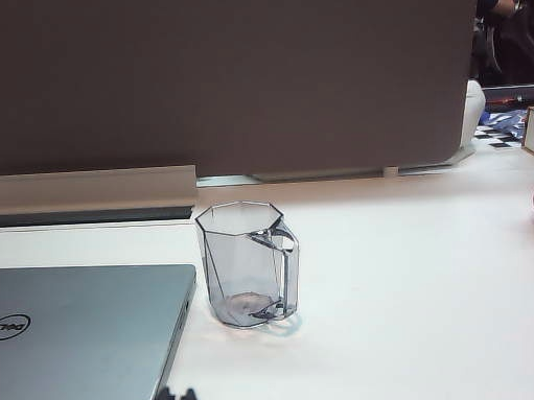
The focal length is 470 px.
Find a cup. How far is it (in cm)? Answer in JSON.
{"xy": [249, 245], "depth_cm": 41.0}
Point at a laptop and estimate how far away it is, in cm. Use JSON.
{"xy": [37, 355], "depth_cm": 40.8}
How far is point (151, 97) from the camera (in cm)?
75.1
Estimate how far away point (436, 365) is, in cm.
38.6
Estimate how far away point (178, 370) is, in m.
0.407
